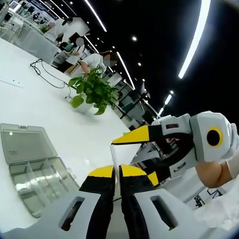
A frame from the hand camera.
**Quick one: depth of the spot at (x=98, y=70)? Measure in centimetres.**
Somewhere near 68.2 centimetres.

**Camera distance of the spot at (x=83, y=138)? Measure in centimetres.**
Roughly 50.4 centimetres from the viewpoint.

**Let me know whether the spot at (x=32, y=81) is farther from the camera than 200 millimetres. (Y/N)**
Y

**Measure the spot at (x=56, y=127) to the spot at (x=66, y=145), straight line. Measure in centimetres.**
9.2 centimetres or so.

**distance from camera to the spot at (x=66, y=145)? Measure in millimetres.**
It's about 370 millimetres away.

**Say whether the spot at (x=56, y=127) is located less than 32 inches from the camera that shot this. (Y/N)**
Y

